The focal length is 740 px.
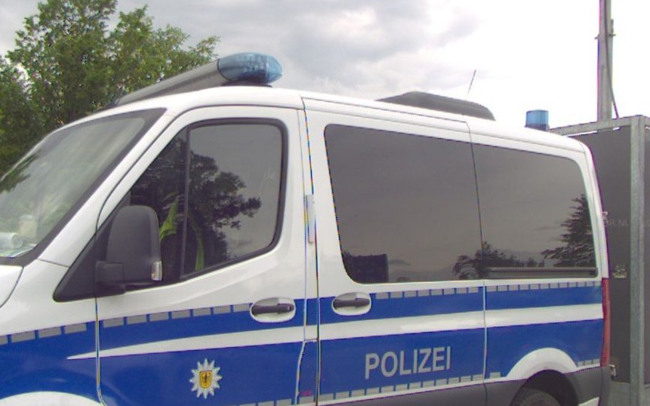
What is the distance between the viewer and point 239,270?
3.31 meters

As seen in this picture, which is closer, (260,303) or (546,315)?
(260,303)

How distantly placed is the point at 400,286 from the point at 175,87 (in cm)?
155

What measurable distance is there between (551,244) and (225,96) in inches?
104

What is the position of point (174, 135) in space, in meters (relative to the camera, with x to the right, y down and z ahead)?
(-0.83, -0.36, 4.01)

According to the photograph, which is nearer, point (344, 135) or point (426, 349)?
point (344, 135)

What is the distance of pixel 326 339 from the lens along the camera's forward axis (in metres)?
3.63

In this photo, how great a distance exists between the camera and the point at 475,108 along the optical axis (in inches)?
200

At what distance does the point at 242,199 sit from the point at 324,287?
0.58 meters

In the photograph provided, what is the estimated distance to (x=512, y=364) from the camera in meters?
4.56

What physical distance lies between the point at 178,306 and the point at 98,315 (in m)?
0.39

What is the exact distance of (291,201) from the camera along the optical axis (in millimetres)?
3601

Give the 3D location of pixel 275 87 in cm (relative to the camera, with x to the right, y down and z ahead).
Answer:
(-25, -54, 366)

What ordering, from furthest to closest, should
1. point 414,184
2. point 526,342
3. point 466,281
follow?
point 414,184 > point 526,342 > point 466,281

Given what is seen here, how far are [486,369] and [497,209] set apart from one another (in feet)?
2.99

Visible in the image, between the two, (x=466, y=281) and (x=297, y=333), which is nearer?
(x=297, y=333)

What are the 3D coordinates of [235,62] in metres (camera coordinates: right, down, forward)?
(-0.44, -0.65, 3.62)

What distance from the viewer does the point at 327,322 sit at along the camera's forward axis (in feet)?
11.9

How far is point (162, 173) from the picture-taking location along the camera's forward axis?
4717 millimetres

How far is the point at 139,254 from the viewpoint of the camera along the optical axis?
189 inches

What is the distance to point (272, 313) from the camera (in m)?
3.43

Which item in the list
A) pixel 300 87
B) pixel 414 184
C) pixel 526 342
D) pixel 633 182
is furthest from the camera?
pixel 633 182

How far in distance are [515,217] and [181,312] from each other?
7.72 feet
